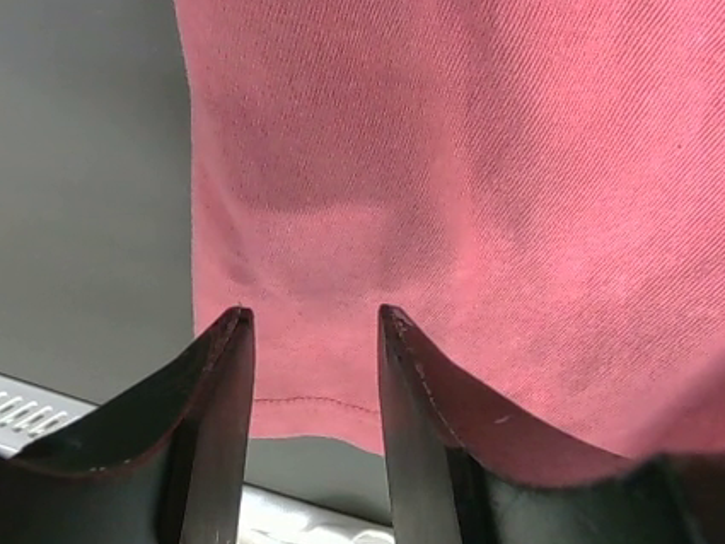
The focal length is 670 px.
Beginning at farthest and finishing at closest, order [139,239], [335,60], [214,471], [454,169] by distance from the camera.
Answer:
[139,239] > [454,169] > [335,60] > [214,471]

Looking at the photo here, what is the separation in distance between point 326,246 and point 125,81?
0.06 metres

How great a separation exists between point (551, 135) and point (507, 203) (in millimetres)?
19

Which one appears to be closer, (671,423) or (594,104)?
(594,104)

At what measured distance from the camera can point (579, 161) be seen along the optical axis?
0.403 feet

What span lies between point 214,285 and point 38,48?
6.8 centimetres

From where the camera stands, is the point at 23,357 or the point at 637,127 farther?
the point at 23,357

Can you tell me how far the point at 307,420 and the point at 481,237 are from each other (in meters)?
0.09

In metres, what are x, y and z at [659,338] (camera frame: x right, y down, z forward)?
(0.065, 0.014, 0.151)

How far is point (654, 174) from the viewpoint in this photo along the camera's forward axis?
12.3 centimetres

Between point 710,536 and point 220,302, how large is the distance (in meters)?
0.15

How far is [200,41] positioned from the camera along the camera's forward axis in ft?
0.37

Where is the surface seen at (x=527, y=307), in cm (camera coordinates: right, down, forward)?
(3.8, 0.8, 15.8)

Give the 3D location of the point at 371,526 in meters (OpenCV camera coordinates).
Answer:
(0.003, 0.102, 0.274)

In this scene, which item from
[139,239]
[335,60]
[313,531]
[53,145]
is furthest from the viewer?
[313,531]

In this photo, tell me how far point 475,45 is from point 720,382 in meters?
0.10

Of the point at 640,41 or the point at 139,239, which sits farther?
the point at 139,239

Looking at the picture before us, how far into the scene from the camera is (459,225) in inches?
5.56

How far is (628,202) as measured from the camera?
12.8 centimetres

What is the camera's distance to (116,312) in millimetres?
206

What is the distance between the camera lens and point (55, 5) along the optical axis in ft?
0.41

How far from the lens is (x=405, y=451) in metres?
0.10

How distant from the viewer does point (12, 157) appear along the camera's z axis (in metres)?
0.16
